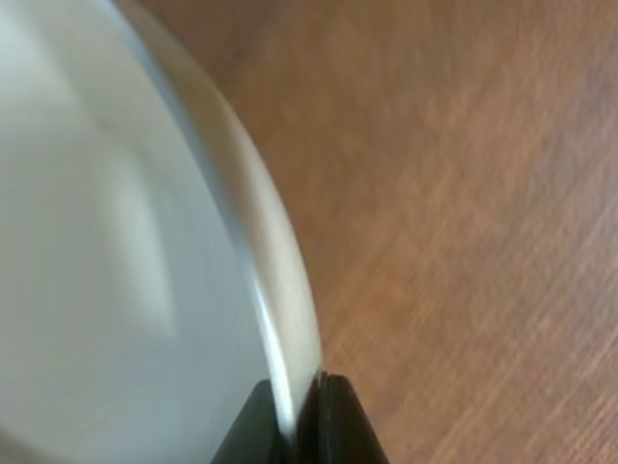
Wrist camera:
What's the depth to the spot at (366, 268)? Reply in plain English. Estimated at 19.7 centimetres.
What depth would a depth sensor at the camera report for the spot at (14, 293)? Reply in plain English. 16.0 centimetres or so.
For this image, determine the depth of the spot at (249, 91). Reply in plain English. Estimated at 20.3 centimetres.
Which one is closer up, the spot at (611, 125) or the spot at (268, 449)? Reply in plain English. It looks like the spot at (268, 449) is nearer.
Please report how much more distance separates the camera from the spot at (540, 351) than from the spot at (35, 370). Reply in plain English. Looks like 2.5 centimetres.
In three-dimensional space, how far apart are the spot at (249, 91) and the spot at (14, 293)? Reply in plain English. The distance is about 10.2 centimetres.
